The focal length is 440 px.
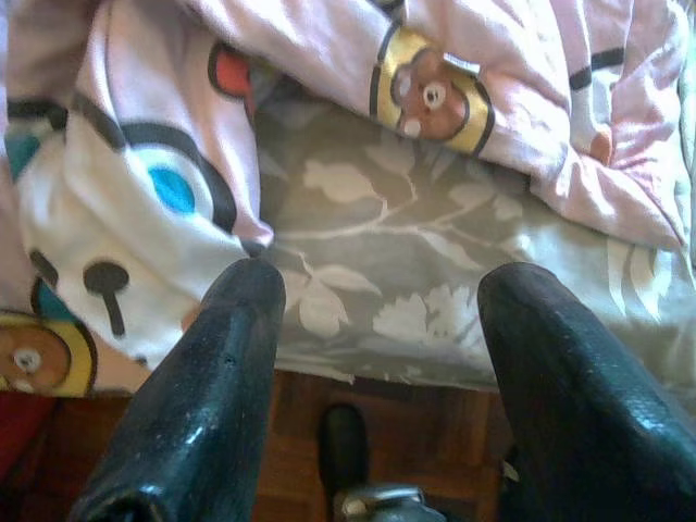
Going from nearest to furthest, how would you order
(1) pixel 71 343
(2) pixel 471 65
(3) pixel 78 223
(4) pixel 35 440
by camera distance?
(3) pixel 78 223
(2) pixel 471 65
(1) pixel 71 343
(4) pixel 35 440

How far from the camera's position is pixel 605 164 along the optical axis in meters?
0.27

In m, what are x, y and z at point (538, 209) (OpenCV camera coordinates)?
(0.116, -0.031, 0.267)

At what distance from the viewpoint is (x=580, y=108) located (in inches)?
10.27

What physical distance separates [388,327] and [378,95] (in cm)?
13.9

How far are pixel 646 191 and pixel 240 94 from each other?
0.783 ft

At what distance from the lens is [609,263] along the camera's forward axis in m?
0.27

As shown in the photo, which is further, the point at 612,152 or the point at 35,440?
the point at 35,440

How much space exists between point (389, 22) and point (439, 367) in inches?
8.26

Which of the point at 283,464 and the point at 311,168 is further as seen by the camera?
the point at 283,464

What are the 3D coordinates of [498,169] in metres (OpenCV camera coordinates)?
(0.089, -0.055, 0.263)

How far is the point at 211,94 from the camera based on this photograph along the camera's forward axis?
19.3 centimetres

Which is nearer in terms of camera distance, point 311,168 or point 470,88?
point 470,88

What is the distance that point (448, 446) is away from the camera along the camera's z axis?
0.68 metres

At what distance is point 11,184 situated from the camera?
0.684 ft

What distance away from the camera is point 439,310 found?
0.897ft

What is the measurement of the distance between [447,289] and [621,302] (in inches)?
4.44

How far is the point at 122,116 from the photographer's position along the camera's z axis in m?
0.17

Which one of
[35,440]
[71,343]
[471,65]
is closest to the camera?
[471,65]

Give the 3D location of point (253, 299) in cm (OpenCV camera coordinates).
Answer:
(-1.7, 0.7, 7.8)

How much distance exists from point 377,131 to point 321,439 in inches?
20.55

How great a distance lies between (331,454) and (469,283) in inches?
18.01

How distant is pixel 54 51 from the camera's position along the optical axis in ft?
0.63
